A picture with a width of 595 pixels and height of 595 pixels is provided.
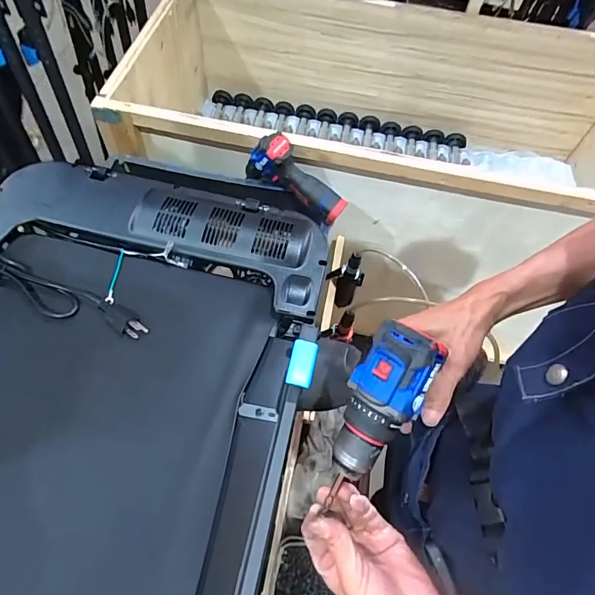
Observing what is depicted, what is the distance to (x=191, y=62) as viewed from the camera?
3.917 ft

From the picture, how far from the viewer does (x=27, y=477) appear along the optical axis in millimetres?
473

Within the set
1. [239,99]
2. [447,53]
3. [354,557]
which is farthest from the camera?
[239,99]

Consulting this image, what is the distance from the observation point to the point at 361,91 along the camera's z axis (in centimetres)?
134.4

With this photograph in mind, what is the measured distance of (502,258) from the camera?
1.004 metres

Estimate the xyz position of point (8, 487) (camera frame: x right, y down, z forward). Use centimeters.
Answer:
(-31.1, 20.4, 46.5)

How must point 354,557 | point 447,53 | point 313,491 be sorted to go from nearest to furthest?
point 354,557 < point 313,491 < point 447,53

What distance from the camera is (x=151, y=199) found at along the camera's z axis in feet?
1.970

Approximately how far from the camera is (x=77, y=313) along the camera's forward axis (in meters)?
0.530

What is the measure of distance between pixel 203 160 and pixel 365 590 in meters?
0.809

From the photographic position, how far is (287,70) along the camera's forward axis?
4.263 ft

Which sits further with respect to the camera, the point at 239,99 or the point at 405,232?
the point at 239,99

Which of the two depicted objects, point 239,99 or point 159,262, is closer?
point 159,262

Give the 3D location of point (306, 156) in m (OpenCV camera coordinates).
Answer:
(0.017, -0.278, 0.829)

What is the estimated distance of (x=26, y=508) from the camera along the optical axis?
467mm

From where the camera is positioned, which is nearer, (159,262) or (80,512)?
(80,512)

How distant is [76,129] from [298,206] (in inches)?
24.24

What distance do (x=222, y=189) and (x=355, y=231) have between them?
338mm

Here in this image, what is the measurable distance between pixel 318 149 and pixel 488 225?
1.385ft

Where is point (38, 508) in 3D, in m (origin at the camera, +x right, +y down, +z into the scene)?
(-0.283, 0.230, 0.472)

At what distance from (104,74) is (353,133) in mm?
805

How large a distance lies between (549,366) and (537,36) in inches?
50.34

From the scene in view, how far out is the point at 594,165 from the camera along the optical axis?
1.265m
